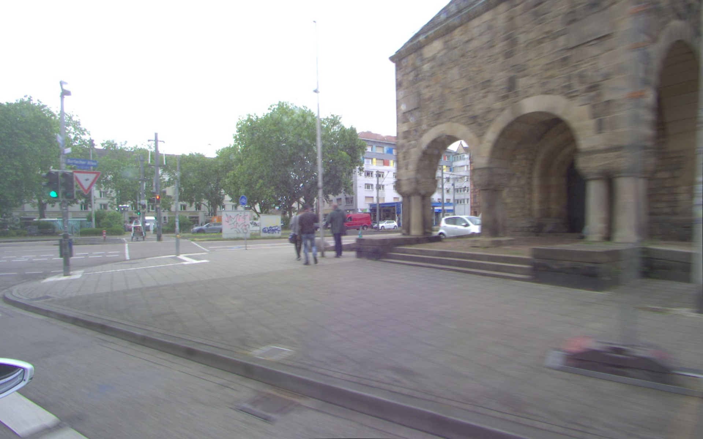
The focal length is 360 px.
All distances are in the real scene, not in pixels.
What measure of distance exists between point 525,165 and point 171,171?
261 ft

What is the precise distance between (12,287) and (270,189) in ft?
156

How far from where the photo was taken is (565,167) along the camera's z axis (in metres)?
13.8

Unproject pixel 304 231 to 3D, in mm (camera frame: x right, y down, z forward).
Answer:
(-1389, 154, 10535)

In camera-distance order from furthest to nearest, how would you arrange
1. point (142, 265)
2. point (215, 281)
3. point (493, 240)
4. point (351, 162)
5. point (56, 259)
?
point (351, 162)
point (56, 259)
point (142, 265)
point (493, 240)
point (215, 281)

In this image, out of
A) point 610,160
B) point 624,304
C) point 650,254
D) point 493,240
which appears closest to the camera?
point 624,304

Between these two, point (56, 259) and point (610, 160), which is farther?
point (56, 259)

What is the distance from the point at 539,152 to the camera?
14.0 meters

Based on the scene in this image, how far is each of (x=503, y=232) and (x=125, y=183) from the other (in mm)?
77673

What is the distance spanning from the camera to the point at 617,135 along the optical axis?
281 inches

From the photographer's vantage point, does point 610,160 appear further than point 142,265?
No

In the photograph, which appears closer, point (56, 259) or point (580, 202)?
point (580, 202)

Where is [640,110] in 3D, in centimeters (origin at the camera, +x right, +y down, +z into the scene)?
(240, -93, 298)

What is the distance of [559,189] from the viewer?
1381 centimetres

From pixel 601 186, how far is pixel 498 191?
9.04 feet

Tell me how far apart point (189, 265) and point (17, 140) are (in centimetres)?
4414

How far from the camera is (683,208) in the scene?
1041 centimetres

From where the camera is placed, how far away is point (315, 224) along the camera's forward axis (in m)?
10.6

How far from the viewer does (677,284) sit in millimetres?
6363

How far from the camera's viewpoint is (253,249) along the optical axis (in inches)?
802

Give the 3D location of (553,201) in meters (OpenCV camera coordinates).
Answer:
(7.79, -0.92, 13.91)

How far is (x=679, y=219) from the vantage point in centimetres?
1040

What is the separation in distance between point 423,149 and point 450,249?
3432mm
